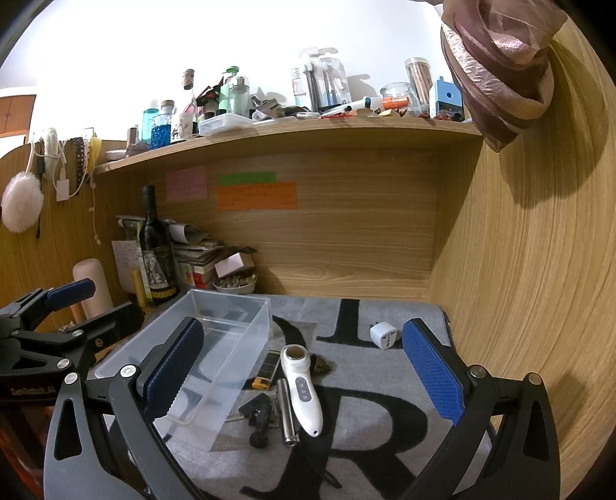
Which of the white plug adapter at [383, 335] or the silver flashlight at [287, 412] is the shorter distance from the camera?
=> the silver flashlight
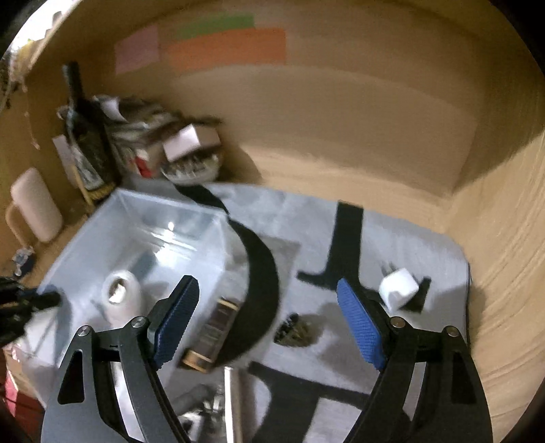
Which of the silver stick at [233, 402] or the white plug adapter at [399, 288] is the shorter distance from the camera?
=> the silver stick
